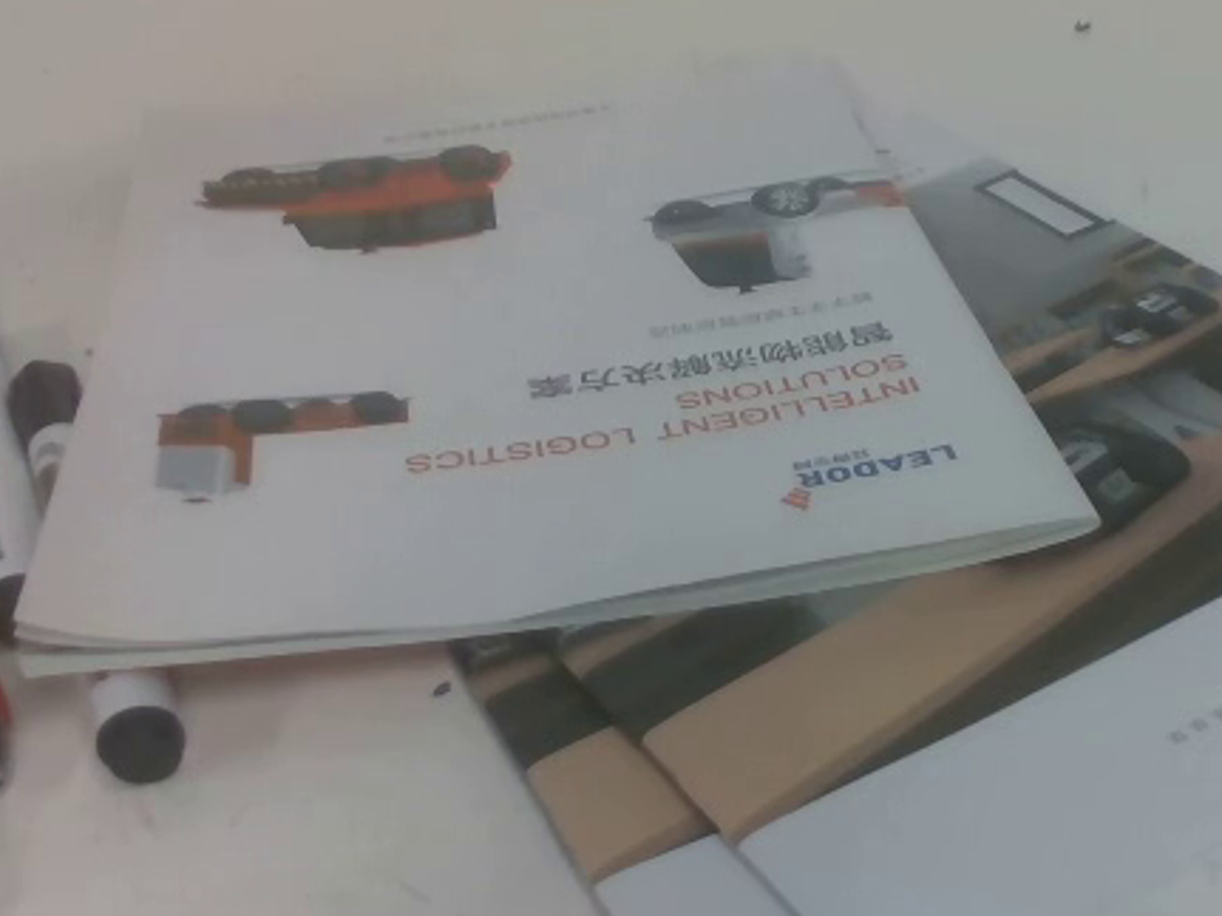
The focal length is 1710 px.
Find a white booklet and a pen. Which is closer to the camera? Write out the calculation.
White booklet: at (508, 370), depth ≈ 43.8 cm
Pen: at (137, 727), depth ≈ 32.7 cm
Depths: 32.7 < 43.8
Answer: pen
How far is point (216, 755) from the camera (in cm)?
33.5
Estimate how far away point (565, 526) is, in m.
0.381
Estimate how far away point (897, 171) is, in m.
0.524
